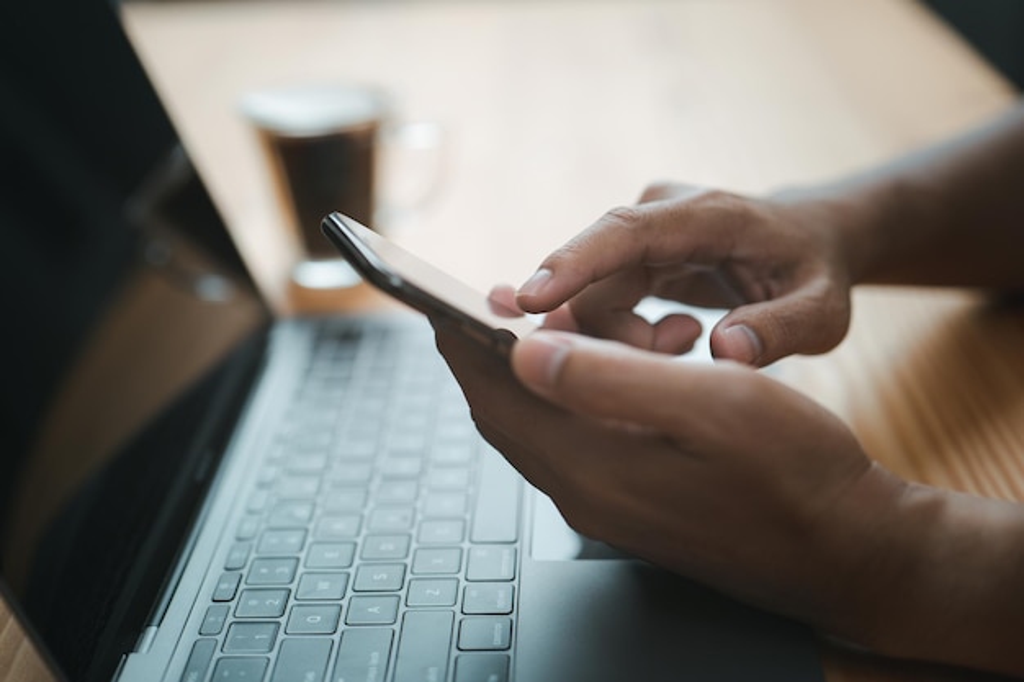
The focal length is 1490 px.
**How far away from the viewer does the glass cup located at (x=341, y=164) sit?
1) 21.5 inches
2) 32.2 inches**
2

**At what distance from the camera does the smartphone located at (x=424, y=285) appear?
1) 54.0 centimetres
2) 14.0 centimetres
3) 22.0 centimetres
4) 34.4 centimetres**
1

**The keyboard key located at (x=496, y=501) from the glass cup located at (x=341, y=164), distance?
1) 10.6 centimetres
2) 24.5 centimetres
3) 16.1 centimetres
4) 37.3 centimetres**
2

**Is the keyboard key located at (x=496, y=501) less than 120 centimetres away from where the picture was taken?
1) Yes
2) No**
1

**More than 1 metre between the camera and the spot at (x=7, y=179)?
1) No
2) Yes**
1

